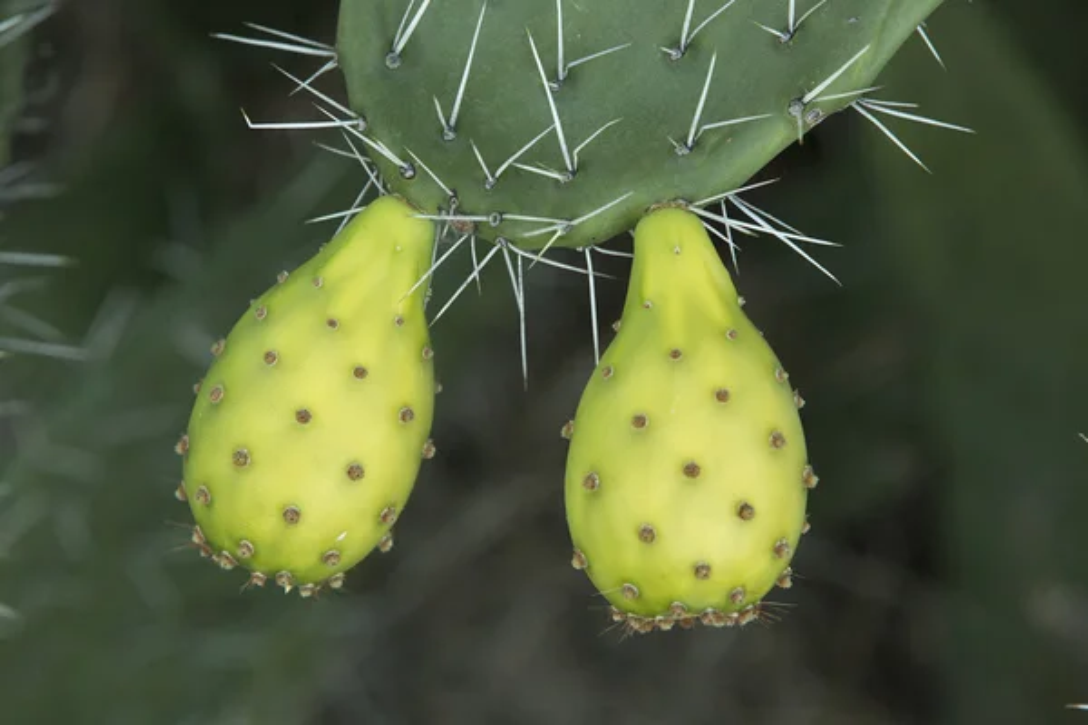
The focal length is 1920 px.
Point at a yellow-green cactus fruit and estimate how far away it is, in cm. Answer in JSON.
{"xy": [684, 446], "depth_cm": 29.2}
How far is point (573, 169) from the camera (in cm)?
31.7
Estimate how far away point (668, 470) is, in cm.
29.1
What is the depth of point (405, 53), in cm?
32.0
